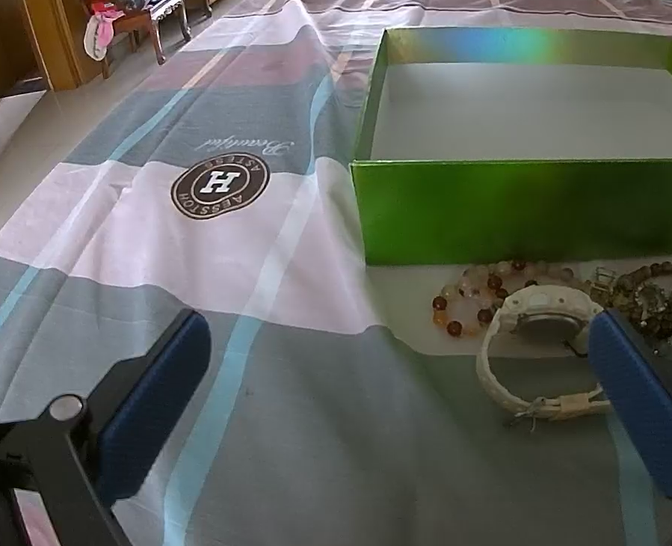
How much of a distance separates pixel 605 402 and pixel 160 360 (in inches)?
7.27

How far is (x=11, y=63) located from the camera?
283.8cm

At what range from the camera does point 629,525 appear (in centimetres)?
14.6

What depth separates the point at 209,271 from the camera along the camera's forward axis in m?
0.288

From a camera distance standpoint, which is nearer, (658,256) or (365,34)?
(658,256)

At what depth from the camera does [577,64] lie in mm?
336

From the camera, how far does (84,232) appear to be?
332 mm

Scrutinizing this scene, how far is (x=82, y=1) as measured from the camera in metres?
2.466

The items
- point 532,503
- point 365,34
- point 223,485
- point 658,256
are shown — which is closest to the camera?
point 532,503

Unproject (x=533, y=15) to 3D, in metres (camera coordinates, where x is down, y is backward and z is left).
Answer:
(-0.364, -0.540, -0.281)

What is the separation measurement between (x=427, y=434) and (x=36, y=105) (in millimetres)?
3592

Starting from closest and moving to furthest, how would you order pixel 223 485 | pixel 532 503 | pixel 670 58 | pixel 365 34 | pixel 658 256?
pixel 532 503 → pixel 223 485 → pixel 658 256 → pixel 670 58 → pixel 365 34

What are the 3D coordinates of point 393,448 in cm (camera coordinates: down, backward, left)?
(8.0, -19.7, -2.3)

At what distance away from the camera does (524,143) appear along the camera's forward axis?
0.330 metres

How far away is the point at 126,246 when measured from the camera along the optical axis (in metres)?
0.313

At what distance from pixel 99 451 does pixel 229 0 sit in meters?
4.428

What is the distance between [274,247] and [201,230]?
0.061 metres

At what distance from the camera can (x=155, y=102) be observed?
0.483m

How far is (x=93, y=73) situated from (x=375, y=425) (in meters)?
3.446

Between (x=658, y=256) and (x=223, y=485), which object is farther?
(x=658, y=256)

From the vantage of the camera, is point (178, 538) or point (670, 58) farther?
point (670, 58)

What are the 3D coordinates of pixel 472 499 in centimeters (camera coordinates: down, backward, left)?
(9.9, -17.4, -5.3)

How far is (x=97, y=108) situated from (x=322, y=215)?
106.65 inches
